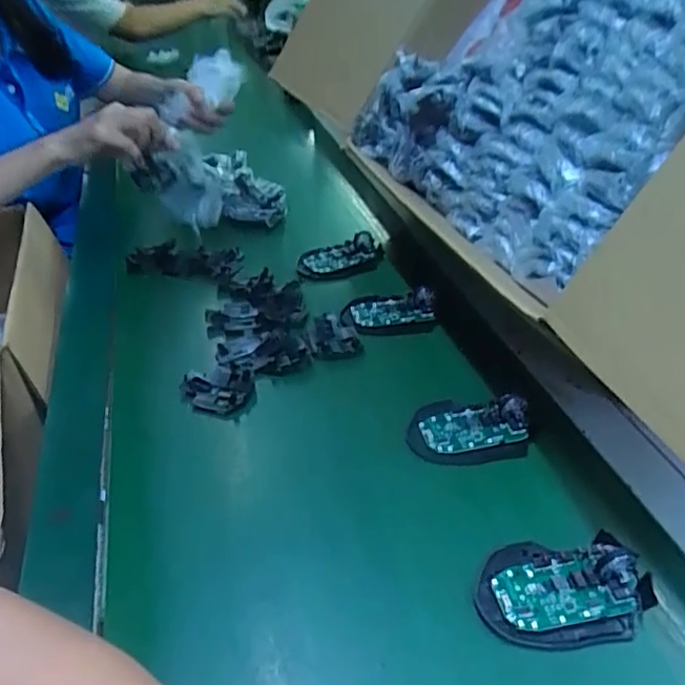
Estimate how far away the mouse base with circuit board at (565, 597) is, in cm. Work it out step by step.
Edges: (474, 606), (652, 580)
Actual size ≈ 12.1 cm
Size in the image = √((652 - 474)² + (606 - 580)²) = 180 px
Focal length ≈ 610 px
Distance from the camera = focal length · actual size / size in the image = 610 · 12.1 / 180 = 41.0 cm
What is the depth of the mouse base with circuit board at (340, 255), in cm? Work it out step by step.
Edges: (299, 274), (381, 244)
Actual size ≈ 11.1 cm
Size in the image = √((381 - 299)² + (274 - 244)²) = 87 px
Distance from the camera = focal length · actual size / size in the image = 610 · 11.1 / 87 = 77.8 cm
